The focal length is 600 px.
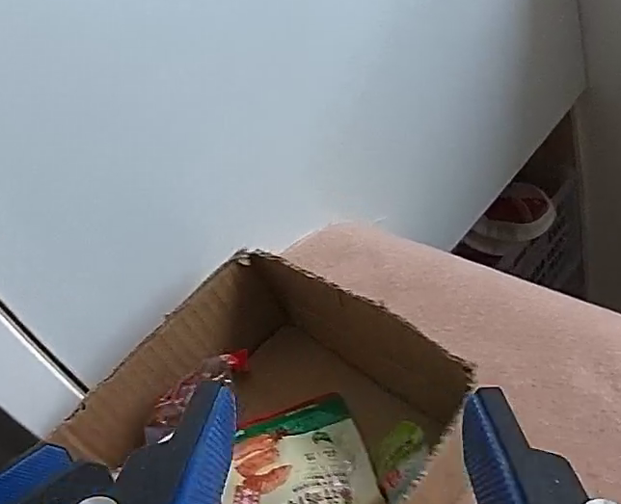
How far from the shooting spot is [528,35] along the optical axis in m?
0.54

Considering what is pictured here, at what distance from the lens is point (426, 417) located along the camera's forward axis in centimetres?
28.0

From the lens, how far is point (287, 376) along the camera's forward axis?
332mm

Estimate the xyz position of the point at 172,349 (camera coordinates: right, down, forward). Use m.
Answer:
(-0.077, 0.054, 0.319)

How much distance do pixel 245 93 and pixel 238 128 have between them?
0.02 meters

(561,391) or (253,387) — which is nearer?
(561,391)

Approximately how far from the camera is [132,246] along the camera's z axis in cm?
33.0

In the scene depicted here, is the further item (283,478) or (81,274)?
(81,274)

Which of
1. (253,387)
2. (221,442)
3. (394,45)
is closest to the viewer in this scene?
(221,442)

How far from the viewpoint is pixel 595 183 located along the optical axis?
0.73m

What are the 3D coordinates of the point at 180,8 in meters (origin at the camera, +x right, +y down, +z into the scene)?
(-0.073, -0.134, 0.303)

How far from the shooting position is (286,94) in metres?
0.37

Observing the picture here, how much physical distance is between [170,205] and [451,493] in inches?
8.64

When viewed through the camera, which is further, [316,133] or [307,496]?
[316,133]

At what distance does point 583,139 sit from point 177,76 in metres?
0.58

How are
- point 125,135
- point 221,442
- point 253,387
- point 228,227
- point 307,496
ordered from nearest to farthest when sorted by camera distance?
1. point 221,442
2. point 307,496
3. point 125,135
4. point 253,387
5. point 228,227

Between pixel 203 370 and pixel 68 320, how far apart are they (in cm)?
8.2

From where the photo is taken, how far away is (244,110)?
1.159 ft

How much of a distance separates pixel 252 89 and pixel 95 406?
0.676ft

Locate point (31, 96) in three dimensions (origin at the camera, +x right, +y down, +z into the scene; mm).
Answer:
(-139, -76, 264)

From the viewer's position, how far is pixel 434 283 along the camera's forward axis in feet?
1.14

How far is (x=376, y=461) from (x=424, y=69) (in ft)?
1.01

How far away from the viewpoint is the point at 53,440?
288 millimetres
